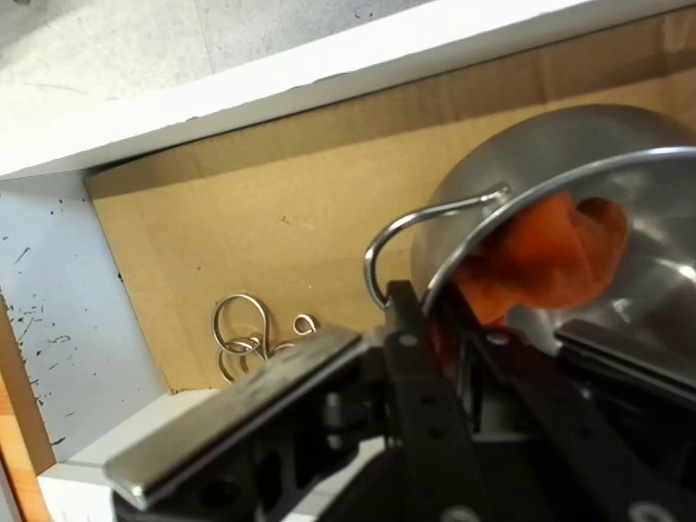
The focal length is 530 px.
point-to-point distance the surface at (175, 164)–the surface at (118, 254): 75 millimetres
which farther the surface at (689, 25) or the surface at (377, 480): The surface at (689, 25)
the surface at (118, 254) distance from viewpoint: 321 millimetres
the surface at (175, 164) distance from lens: 287 millimetres
